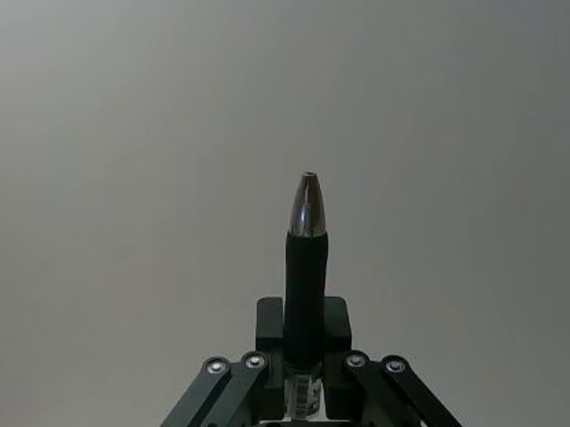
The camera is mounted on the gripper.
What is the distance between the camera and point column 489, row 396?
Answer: ~38.7 centimetres
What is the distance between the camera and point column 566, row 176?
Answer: ~32.0 centimetres
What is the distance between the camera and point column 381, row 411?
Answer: ~14.0 centimetres
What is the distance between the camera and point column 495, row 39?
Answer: ~31.7 centimetres
